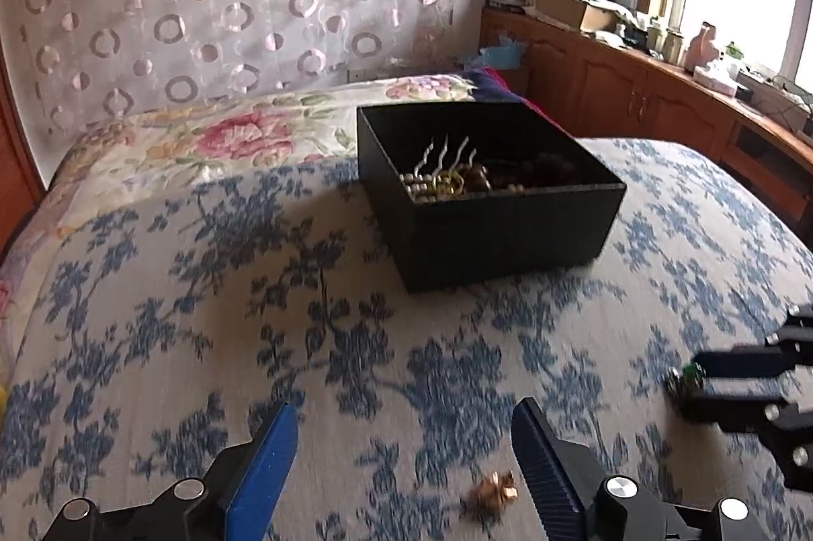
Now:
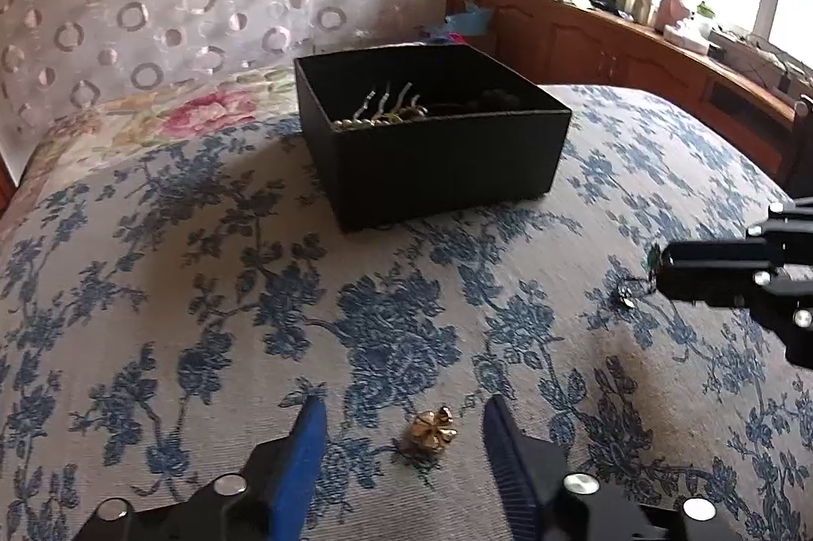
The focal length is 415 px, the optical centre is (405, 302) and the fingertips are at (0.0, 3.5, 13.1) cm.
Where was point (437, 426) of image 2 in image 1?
[501, 487]
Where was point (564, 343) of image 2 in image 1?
[610, 410]
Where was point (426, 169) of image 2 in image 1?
[493, 239]
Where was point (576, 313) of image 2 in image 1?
[621, 382]
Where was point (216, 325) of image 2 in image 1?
[286, 380]
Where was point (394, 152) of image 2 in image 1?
[466, 224]
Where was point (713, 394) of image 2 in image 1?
[736, 456]
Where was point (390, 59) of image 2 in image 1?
[448, 111]
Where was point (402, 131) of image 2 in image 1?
[476, 205]
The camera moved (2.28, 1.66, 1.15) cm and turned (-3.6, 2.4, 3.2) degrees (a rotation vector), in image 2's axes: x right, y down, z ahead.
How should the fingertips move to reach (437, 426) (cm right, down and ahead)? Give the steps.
In image 1: (501, 487)
Lens distortion: too large to triangulate
Depth ≈ 13.3 cm
Right of the camera = (x - centre x) * depth / focal length = (437 - 405) * 13.3 / 415 = 1.0 cm
Down from the camera = (y - centre y) * depth / focal length = (426 - 302) * 13.3 / 415 = 4.0 cm
Offset = (right, down, depth) - fingertips = (1.0, 4.0, 13.3) - (0.0, 3.5, 13.1) = (1.0, 0.5, 0.2) cm
Is that point where the fingertips would close? yes
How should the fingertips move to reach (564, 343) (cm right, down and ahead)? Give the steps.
In image 1: (610, 410)
Lens distortion: too large to triangulate
Depth ≈ 16.4 cm
Right of the camera ≈ 6.7 cm
Down from the camera ≈ 1.7 cm
Offset = (right, down, depth) - fingertips = (6.7, 1.7, 16.4) - (0.0, 3.5, 13.1) = (6.7, -1.8, 3.3) cm
Is that point where the fingertips would close? no
